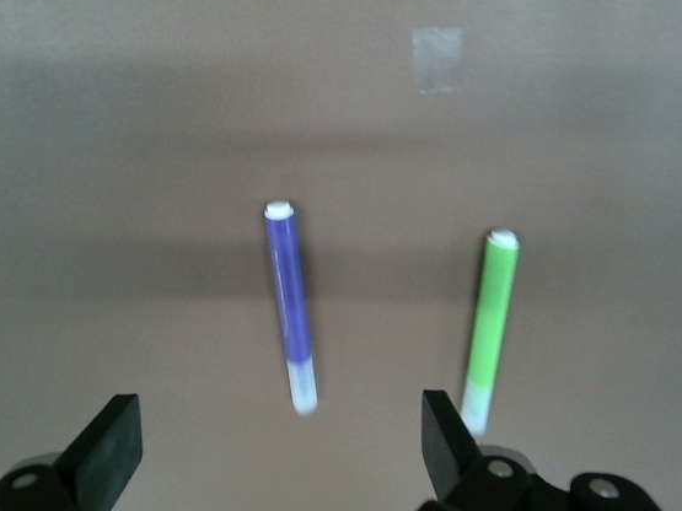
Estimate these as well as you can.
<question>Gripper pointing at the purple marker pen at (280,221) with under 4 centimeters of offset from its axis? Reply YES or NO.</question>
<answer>NO.</answer>
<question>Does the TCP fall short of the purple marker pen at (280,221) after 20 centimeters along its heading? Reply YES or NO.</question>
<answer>NO.</answer>
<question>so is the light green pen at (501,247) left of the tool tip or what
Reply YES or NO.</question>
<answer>NO.</answer>
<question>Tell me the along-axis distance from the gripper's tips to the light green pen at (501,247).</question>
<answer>96 millimeters forward.</answer>
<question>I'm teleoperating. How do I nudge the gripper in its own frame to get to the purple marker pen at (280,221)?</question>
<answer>7 millimeters left, 54 millimeters up, 90 millimeters forward.</answer>
